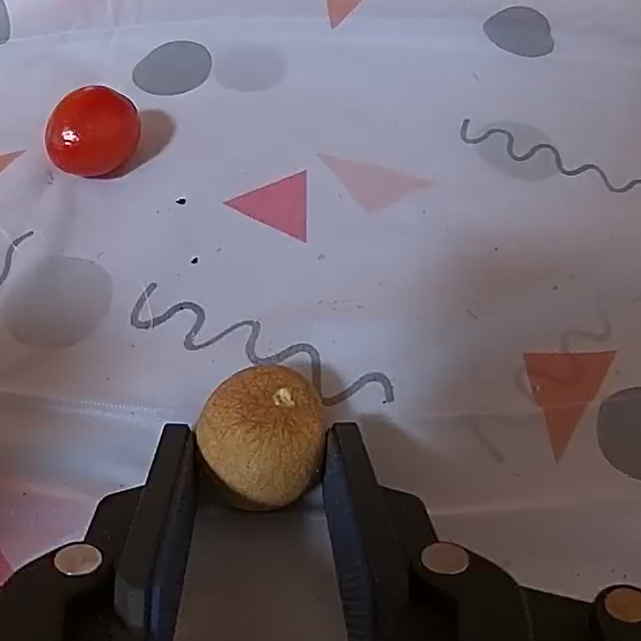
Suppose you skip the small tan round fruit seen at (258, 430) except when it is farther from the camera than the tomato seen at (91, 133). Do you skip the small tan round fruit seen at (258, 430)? Yes
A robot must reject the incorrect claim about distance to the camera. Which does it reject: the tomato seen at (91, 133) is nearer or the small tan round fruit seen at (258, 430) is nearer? The tomato is nearer
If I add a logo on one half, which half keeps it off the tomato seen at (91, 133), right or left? Right
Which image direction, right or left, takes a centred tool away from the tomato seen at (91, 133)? Right
